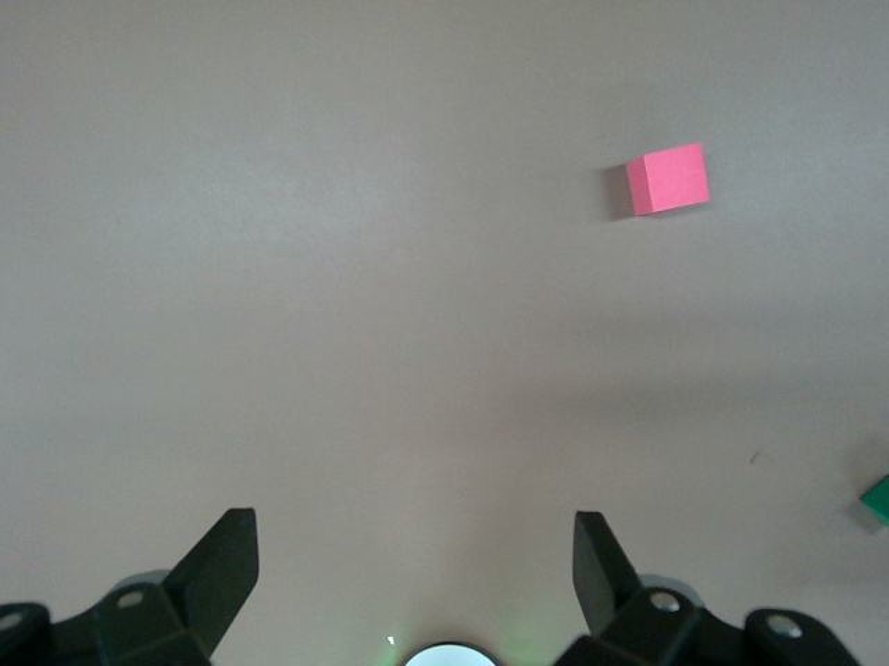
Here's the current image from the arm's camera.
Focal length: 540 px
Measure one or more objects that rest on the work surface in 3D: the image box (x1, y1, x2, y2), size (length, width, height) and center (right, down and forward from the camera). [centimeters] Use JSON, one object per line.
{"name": "pink cube", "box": [626, 143, 710, 215], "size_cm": [7.0, 5.9, 6.0], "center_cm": [23.5, -16.2, 57.7]}

